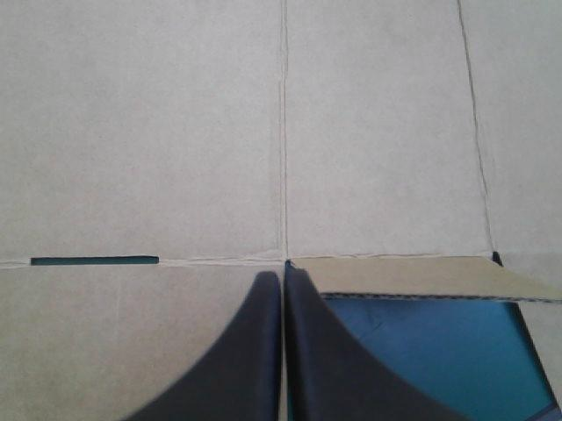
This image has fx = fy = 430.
Camera distance of pixel <33, 225>? No need to be exact.
Approximately 9 inches.

Along the viewing direction, how far away is the board @ <176, 132>? No need to be exact.
Approximately 10 inches.

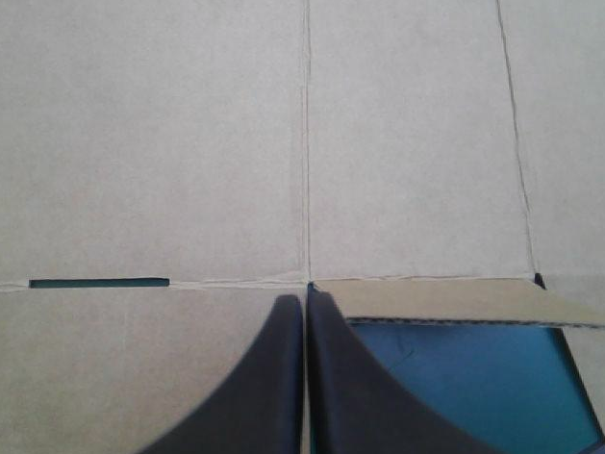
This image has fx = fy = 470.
Camera distance of the board @ <187, 140>? No need to be exact.
Approximately 9 inches.

Along the viewing direction, how far away is the teal-green cover @ <476, 382>? No need to be exact.
Approximately 8 inches.

